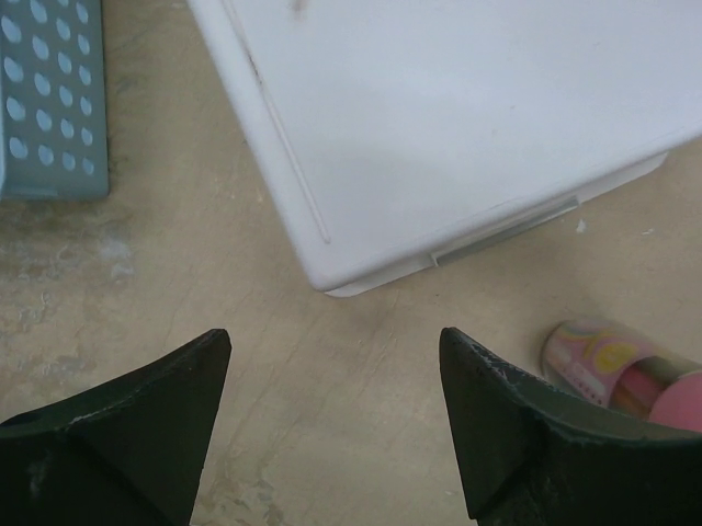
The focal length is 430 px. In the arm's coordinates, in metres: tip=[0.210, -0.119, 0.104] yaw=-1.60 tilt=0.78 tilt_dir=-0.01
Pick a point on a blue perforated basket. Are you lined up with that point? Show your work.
Blue perforated basket: at (52, 87)
Spot straight below the gripper: (342, 303)
Gap right in the picture: about -0.126 m
Gap up in the picture: about 0.101 m
Picture right, in the arm's axes = (cos(yaw), sin(yaw)) = (cos(-1.60), sin(-1.60)) = (-0.029, -1.000)
Picture up, in the arm's axes = (-sin(yaw), cos(yaw)) = (1.000, -0.029)
Move = gap right * picture right + gap up * picture up = -0.126 * (-0.029, -1.000) + 0.101 * (1.000, -0.029) = (0.105, 0.123) m
Goal = tip + move = (0.210, -0.119) + (0.105, 0.123) = (0.315, 0.004) m
Length of the move = sqrt(0.105^2 + 0.123^2) = 0.162 m
Lined up (within 0.02 m)? 0.162 >= 0.02, so no
